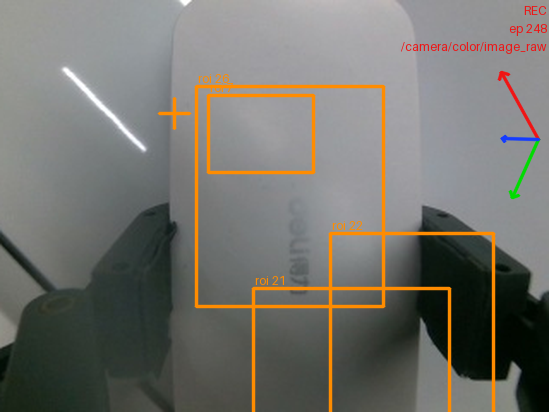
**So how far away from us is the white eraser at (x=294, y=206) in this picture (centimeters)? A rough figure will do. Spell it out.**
nine centimetres

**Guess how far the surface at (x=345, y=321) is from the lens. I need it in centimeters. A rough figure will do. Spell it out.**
nine centimetres

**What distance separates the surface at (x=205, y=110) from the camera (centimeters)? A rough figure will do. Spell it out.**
nine centimetres

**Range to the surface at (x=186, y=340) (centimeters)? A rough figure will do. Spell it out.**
nine centimetres

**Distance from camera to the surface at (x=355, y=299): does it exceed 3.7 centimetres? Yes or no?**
yes

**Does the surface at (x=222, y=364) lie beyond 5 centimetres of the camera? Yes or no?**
yes

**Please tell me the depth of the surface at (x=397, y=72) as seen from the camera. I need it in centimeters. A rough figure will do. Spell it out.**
nine centimetres

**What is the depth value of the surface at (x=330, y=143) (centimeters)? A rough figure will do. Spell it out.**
nine centimetres

